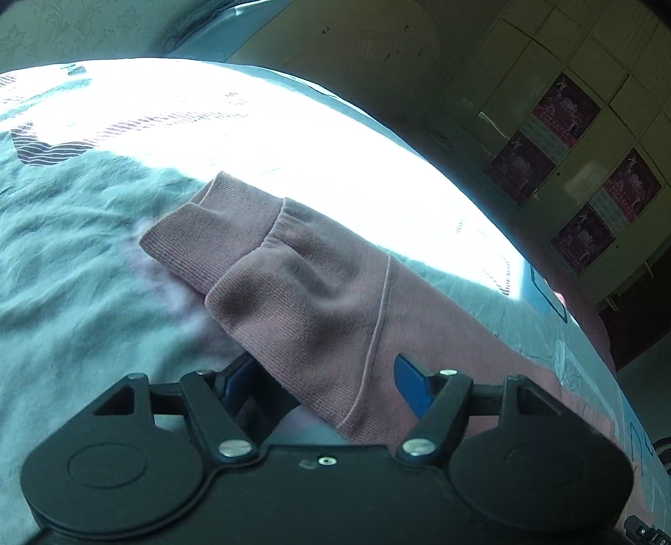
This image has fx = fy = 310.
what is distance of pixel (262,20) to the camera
about 0.518 metres
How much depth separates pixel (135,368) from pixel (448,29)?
about 1.081 metres
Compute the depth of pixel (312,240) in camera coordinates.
about 0.205 metres
